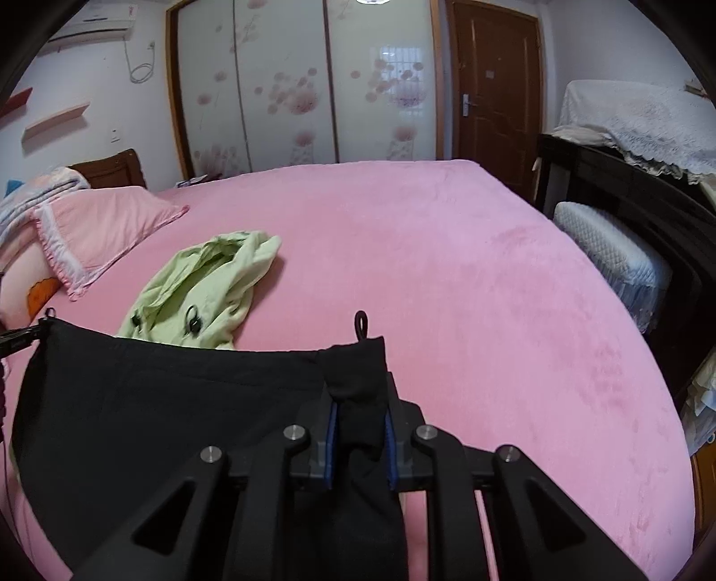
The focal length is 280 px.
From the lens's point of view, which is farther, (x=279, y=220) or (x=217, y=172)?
(x=217, y=172)

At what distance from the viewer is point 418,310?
304mm

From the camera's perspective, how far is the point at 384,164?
1034mm

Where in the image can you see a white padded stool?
(603, 242)

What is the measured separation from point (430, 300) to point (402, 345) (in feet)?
0.259

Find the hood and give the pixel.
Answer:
(210, 286)

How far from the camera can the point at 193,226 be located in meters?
0.674

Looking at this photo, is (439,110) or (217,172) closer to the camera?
(439,110)

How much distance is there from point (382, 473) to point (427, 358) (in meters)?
0.172

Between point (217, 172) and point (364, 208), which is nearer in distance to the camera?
point (364, 208)

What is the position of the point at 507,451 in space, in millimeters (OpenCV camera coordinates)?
(44, 42, 64)

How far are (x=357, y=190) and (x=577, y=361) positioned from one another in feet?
2.228

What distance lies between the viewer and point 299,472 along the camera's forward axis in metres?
0.064

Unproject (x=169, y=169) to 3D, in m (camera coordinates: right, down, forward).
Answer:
(-1.573, -1.145, 1.645)

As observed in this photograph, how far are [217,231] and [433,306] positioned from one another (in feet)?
1.821

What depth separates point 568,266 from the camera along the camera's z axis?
0.337 meters

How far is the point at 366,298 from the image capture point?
0.330 metres

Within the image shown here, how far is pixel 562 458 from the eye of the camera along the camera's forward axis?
5.89 inches

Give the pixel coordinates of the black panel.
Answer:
(157, 393)

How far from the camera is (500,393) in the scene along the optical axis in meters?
0.210
